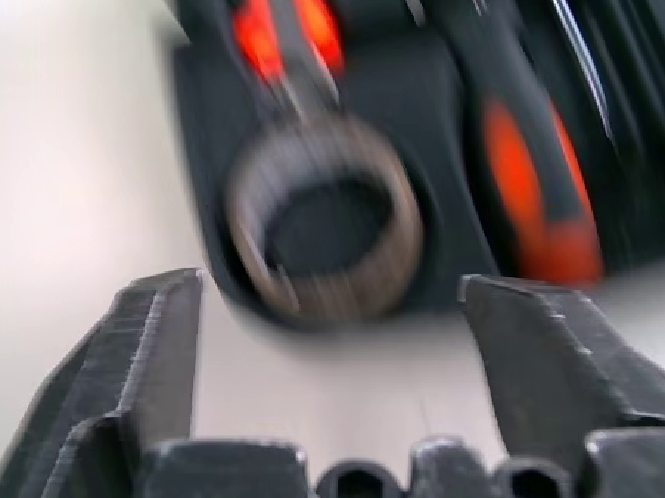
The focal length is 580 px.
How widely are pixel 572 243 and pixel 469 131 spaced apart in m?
0.04

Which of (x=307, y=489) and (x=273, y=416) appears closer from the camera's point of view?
(x=307, y=489)

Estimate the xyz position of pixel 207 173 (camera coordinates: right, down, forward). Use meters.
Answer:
(-0.036, -0.022, 0.165)

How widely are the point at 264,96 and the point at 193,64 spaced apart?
2.5cm

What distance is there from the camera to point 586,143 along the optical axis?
0.16 m

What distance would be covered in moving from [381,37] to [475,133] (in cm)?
4.2

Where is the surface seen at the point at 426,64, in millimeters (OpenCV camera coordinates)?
(27, -54, 172)

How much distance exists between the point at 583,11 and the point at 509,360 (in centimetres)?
11.9

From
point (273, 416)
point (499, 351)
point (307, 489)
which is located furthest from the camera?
point (273, 416)

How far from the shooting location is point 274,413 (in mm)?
152

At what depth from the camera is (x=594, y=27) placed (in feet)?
0.54

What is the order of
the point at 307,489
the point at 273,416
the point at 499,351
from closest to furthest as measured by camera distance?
1. the point at 307,489
2. the point at 499,351
3. the point at 273,416

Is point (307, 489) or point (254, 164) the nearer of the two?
point (307, 489)

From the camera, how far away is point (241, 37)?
7.15 inches

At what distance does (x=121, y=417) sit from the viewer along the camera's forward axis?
6.3 centimetres

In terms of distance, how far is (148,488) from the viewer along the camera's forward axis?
0.05 meters

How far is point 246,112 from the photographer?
0.562 feet

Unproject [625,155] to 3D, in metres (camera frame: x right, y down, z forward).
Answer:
(0.078, -0.025, 0.161)

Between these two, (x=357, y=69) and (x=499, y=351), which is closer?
(x=499, y=351)

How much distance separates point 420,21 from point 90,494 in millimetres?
158

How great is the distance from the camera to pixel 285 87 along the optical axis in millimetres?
175

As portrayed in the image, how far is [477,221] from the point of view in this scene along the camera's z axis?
6.27 inches

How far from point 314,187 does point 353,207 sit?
0.01 metres
